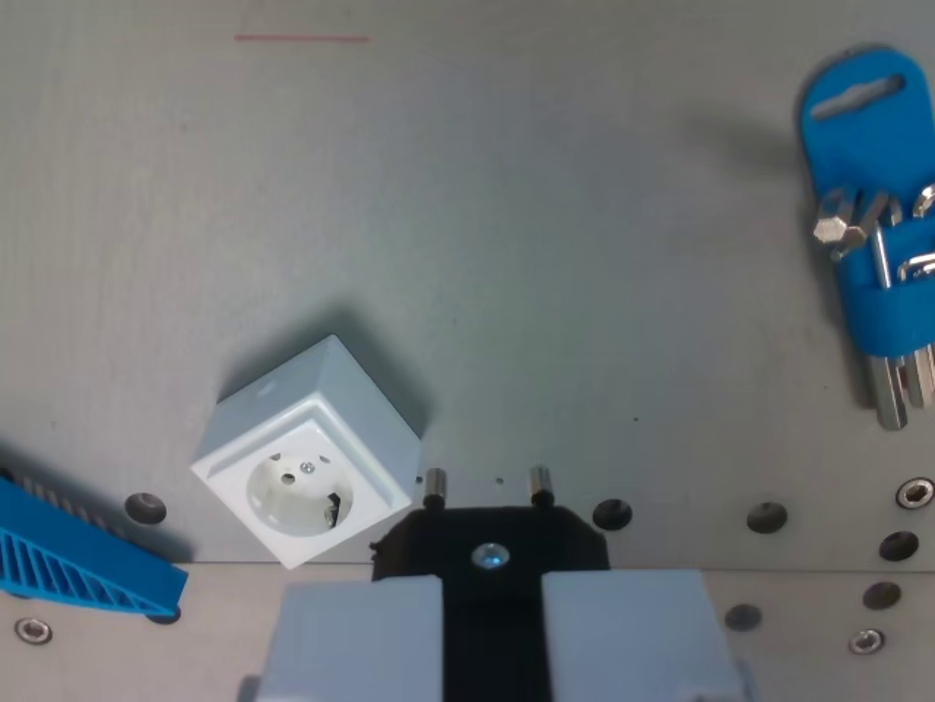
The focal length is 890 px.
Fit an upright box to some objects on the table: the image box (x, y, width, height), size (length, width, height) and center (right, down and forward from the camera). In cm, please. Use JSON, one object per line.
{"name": "white power socket", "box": [191, 336, 230, 233], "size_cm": [6.2, 6.1, 5.0], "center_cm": [-6.1, 3.8, 35.4]}

